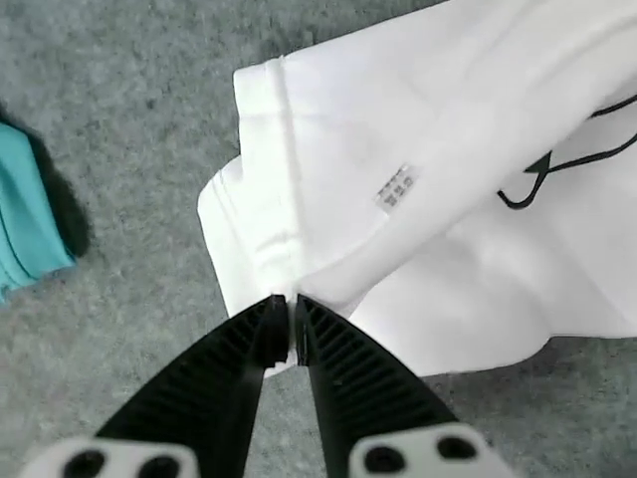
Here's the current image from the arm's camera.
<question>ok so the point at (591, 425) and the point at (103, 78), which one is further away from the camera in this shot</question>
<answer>The point at (591, 425) is the more distant one.</answer>
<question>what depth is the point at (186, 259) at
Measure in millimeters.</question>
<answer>Depth: 223 millimeters.</answer>
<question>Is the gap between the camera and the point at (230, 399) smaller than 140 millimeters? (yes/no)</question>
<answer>Yes.</answer>
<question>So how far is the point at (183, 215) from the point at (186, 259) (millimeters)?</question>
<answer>Looks like 22 millimeters.</answer>
